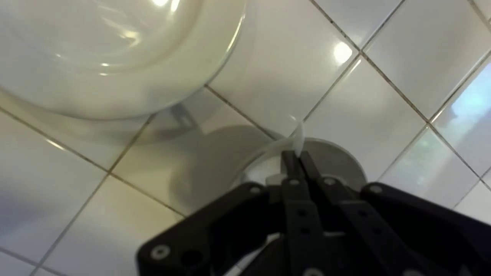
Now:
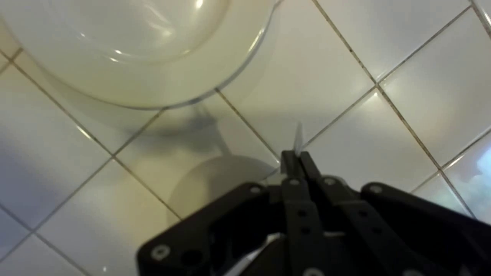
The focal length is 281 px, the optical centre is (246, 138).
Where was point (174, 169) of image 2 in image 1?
[175, 173]
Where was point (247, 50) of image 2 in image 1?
[230, 39]
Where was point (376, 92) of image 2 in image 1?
[360, 59]
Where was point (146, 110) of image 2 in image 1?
[134, 118]
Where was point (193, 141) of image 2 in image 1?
[189, 141]
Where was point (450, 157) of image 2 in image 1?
[436, 109]
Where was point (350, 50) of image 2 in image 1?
[331, 22]
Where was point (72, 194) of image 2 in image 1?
[74, 219]
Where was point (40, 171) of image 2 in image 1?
[33, 203]
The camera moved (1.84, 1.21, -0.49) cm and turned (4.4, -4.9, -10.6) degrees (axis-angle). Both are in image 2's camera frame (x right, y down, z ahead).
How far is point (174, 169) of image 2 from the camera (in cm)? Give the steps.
Same point in image 1: (175, 173)
Lens distortion: small
Without the rotation = (175, 173) rotated by (-4.4, 4.9, 10.6) degrees = (192, 183)
Shift in x = 192 - 174 = 18 px
Pixels from centre = 192 - 246 = -54 px
Depth = (focal length × move right - pixels from centre × move ahead) / shift = (281 × 1.84 - (-54) × (-0.49)) / 18 = (517.04 - 26.46) / 18 = 490.58 / 18 = 27.3 cm
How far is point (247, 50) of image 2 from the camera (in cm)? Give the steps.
Same point in image 1: (230, 39)
Lens distortion: small
Without the rotation = (230, 39) rotated by (-4.4, 4.9, 10.6) degrees = (270, 63)
Shift in x = 270 - 247 = 23 px
Pixels from centre = 270 - 246 = 24 px
Depth = (focal length × move right - pixels from centre × move ahead) / shift = (281 × 1.84 - 24 × (-0.49)) / 23 = (517.04 - (-11.76)) / 23 = 528.8 / 23 = 23.0 cm
